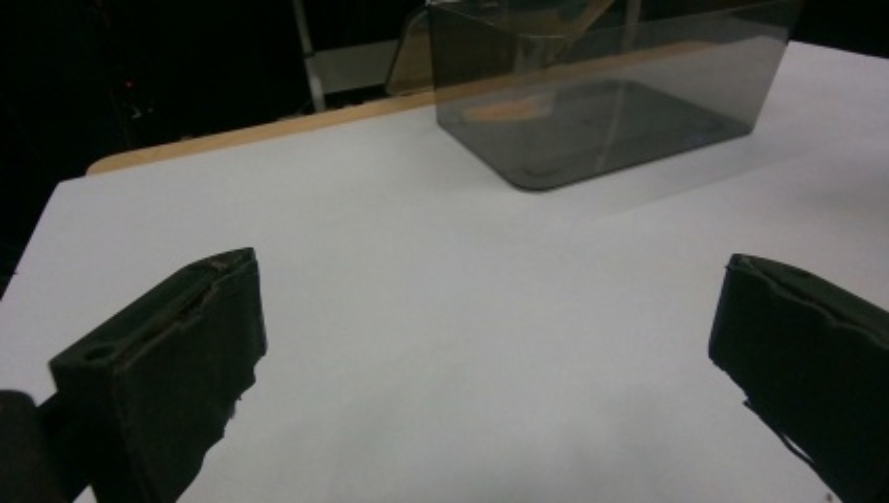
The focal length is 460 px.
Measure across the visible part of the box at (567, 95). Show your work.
Physical span ≈ 25.1 cm
Endpoints: (437, 95), (766, 95)
Span in the image = 766 - 437 = 329 px
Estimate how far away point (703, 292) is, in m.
0.222
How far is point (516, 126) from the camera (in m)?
0.283
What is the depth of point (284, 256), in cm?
26.2
